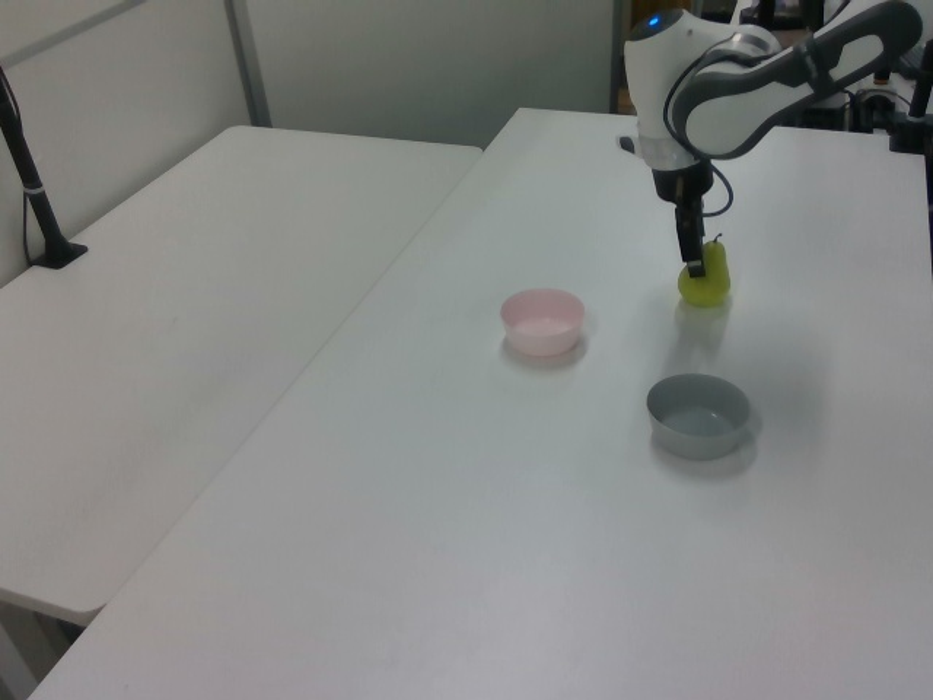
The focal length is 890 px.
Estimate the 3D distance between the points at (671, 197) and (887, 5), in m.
0.360
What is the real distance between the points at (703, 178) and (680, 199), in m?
0.038
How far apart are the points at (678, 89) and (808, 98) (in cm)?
17.3
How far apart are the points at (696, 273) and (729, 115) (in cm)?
29.9
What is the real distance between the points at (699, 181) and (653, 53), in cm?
18.7
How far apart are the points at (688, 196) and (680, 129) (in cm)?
16.7
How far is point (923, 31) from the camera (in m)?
0.860
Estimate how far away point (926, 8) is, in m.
0.848
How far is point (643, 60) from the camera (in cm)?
103.5
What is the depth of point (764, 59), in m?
0.989
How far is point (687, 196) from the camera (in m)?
1.146
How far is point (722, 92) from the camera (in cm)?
94.2
